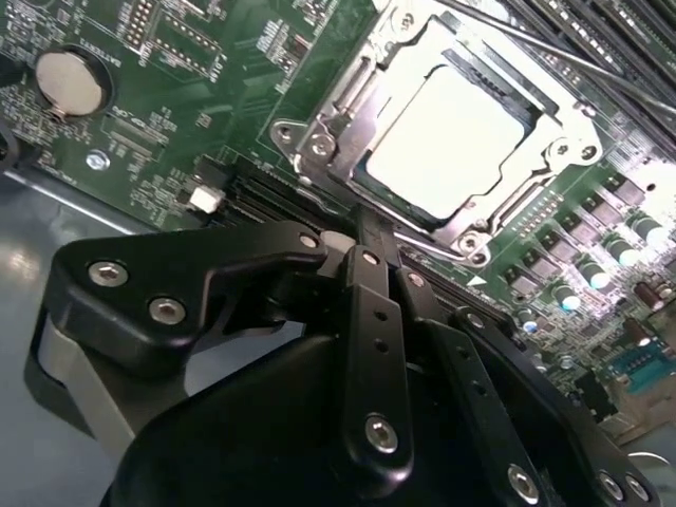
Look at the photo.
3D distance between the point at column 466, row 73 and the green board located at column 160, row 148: 11 centimeters
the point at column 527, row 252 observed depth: 18 centimeters
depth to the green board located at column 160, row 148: 15 centimeters
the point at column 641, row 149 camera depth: 15 centimeters
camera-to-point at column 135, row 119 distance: 15 centimeters
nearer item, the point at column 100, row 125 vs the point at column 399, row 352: the point at column 399, row 352
